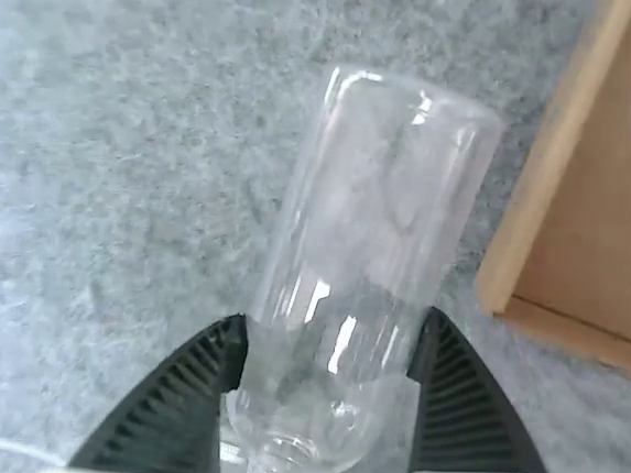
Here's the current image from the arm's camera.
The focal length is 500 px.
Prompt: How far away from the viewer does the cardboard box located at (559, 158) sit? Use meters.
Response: Roughly 0.126 m from the viewpoint.

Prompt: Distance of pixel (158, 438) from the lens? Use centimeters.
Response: I'd say 8.9 cm.

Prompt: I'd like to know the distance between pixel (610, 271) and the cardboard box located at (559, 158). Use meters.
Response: Approximately 0.071 m.

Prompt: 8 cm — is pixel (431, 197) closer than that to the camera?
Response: no

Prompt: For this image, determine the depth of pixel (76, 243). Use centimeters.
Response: I'd say 23.4 cm.

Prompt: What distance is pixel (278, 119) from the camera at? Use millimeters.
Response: That's 205 mm.

